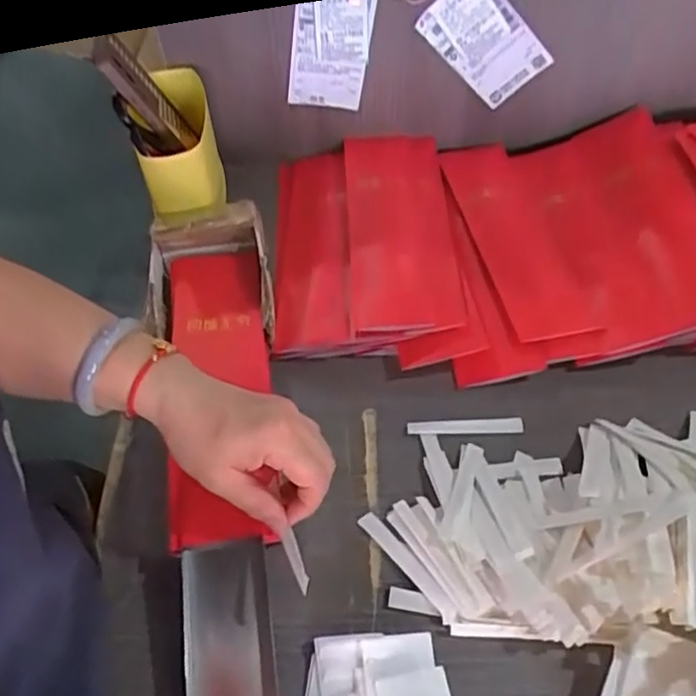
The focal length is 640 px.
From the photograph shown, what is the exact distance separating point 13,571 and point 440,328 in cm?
36.1

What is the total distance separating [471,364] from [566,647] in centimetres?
22.2

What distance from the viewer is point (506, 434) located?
517mm

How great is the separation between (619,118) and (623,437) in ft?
1.178

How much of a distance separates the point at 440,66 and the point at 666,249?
0.312 meters

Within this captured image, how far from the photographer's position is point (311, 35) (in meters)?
0.639

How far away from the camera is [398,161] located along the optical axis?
2.261ft

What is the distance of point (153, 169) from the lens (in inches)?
22.90

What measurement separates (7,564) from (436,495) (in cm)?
29.5

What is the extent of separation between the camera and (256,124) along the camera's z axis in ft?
2.456

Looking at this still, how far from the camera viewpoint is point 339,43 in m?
0.675

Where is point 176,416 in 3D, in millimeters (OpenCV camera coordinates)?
(-105, 42, 391)

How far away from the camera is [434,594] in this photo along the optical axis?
429mm

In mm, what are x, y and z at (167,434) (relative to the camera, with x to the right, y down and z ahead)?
(-112, 53, 396)

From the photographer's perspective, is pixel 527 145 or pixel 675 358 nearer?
pixel 675 358

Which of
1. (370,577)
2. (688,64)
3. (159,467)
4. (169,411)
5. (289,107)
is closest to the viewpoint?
(169,411)

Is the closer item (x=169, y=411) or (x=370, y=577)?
(x=169, y=411)

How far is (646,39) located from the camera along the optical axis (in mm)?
538

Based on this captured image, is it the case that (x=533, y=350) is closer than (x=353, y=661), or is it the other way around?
(x=353, y=661)

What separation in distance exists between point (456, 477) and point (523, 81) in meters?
0.419

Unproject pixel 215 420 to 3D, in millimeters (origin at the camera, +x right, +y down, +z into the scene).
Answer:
(-80, 44, 386)

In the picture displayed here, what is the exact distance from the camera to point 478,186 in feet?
2.359

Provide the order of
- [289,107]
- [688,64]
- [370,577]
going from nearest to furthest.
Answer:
[370,577], [688,64], [289,107]
